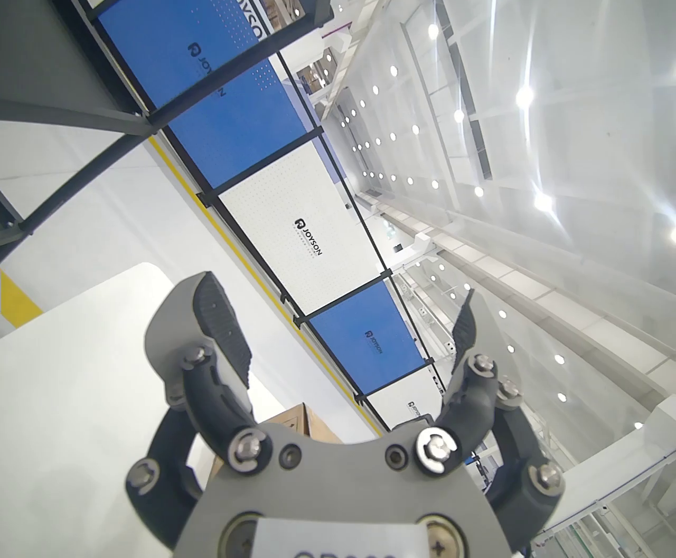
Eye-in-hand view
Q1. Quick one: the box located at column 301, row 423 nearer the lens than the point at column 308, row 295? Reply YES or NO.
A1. YES

